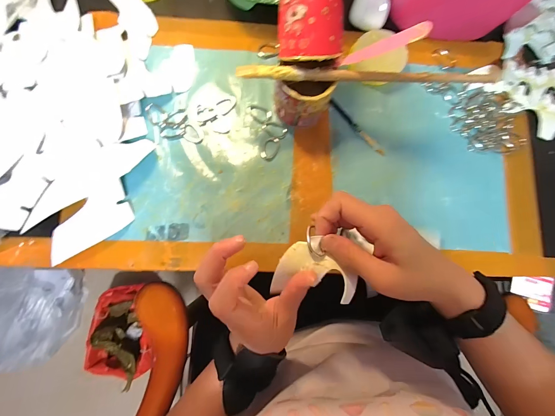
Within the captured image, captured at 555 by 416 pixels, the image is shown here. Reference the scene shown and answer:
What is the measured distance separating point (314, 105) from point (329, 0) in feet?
0.298

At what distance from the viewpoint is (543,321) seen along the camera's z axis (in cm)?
101.7

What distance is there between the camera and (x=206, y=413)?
0.934 feet

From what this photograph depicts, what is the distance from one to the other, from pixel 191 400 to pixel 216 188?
22.4cm

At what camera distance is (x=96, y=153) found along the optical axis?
305 mm

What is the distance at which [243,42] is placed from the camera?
0.372m

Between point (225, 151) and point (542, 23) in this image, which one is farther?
point (542, 23)

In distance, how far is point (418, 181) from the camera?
35.8 cm

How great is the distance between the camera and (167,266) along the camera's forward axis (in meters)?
0.329

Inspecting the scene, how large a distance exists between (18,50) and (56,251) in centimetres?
22.2

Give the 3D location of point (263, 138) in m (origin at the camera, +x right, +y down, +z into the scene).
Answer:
(-0.017, -0.085, 0.353)

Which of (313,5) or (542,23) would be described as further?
(542,23)

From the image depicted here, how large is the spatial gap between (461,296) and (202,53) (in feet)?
1.255

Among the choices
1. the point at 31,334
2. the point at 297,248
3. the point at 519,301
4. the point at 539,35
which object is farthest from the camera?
the point at 31,334

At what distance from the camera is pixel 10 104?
0.304 metres

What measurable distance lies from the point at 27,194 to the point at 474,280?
1.467 feet

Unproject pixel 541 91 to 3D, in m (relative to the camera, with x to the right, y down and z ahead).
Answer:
(0.360, -0.159, 0.393)

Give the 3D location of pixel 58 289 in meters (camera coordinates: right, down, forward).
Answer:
(-0.703, 0.263, 0.922)

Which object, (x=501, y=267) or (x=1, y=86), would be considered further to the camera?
(x=501, y=267)

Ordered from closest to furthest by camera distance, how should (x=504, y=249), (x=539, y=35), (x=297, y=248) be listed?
(x=297, y=248) → (x=504, y=249) → (x=539, y=35)

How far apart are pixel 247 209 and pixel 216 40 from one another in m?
0.223

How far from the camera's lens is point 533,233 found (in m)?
0.360

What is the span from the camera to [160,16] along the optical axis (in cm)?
36.3
